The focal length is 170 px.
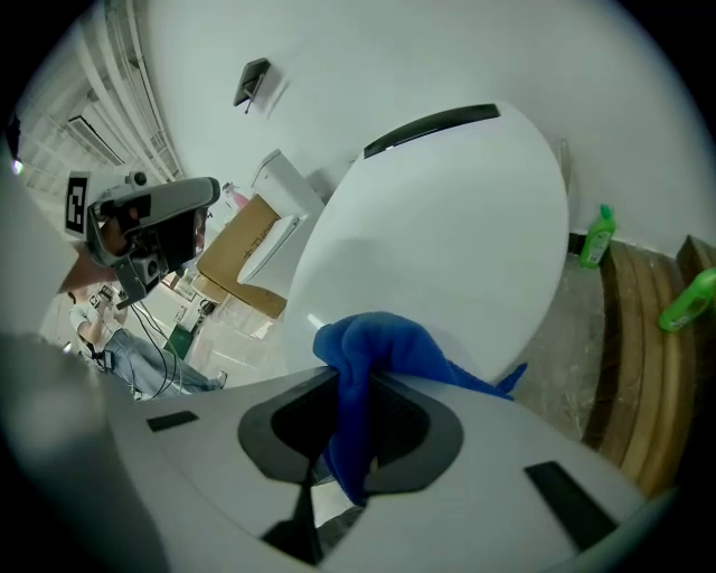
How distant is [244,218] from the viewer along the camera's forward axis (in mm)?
898

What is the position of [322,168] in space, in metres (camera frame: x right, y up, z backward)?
(-0.189, 0.630, -0.792)

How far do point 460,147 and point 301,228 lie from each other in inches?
29.62

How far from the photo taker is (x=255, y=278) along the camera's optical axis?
0.745 meters

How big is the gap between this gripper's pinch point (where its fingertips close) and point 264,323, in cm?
140.9

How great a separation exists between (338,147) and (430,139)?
0.573 meters

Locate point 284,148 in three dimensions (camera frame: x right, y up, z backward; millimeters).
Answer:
(-422, 791, -769)

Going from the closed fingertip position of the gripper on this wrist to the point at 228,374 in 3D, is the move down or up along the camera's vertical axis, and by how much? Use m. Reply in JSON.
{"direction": "down", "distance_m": 0.741}

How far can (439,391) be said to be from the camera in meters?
0.069

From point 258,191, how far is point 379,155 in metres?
0.879

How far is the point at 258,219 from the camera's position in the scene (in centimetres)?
95.8

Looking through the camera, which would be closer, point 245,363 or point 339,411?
point 339,411

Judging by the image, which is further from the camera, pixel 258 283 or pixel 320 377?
pixel 258 283

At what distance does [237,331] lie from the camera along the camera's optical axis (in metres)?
1.522

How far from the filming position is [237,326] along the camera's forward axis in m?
1.595

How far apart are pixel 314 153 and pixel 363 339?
3.164 ft

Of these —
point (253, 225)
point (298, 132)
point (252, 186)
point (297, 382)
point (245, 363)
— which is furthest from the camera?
point (245, 363)

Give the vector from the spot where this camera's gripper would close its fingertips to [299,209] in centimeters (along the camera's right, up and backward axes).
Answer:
(-29.3, 44.0, -68.8)

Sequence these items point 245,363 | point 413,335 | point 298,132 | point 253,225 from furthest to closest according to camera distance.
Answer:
point 245,363
point 253,225
point 298,132
point 413,335

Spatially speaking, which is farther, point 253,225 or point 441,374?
point 253,225

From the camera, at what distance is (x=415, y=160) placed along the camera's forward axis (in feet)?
0.746

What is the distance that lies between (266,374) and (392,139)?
4.115 feet

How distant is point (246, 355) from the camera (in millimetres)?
1176

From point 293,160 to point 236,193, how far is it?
0.471m

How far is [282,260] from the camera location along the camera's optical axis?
77.4 cm

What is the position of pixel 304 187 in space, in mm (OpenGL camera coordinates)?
(-264, 488, -750)

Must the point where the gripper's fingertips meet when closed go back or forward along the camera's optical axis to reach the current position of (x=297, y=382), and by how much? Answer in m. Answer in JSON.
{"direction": "back", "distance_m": 0.028}
